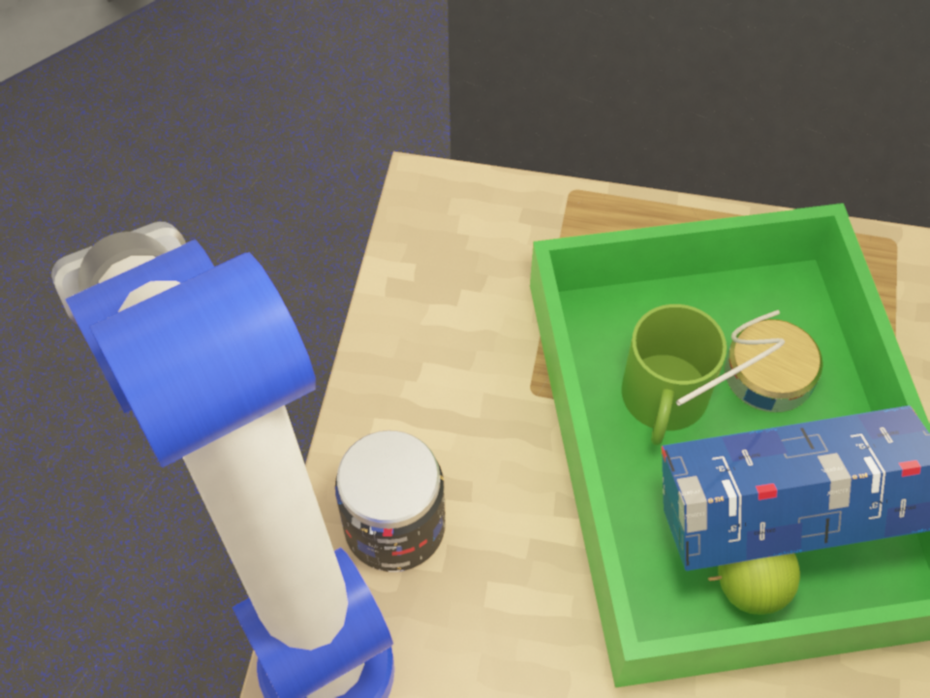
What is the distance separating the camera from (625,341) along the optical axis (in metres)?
1.146

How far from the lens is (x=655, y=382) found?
1033mm

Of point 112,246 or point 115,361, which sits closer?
point 115,361

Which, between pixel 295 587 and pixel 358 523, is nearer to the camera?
pixel 295 587

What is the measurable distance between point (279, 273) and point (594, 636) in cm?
138.3

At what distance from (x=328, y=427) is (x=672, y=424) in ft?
1.030

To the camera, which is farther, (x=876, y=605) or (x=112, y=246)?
(x=876, y=605)

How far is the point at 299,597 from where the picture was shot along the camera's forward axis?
78.7cm

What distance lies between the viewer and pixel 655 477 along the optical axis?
107.2 centimetres

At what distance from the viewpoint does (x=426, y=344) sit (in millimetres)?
1148

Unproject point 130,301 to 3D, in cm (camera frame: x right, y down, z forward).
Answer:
(-20.3, -2.9, 72.7)

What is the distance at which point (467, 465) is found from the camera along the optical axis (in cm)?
108.2

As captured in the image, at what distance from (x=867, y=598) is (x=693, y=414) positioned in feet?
0.701

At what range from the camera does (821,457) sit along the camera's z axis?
94.0 cm

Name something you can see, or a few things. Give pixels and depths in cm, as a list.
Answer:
- mug (671, 356): 113.3 cm

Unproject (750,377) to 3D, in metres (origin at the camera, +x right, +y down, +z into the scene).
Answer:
(0.258, 0.026, 1.085)

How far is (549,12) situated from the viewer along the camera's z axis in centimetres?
152.9

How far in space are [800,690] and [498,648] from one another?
0.815ft
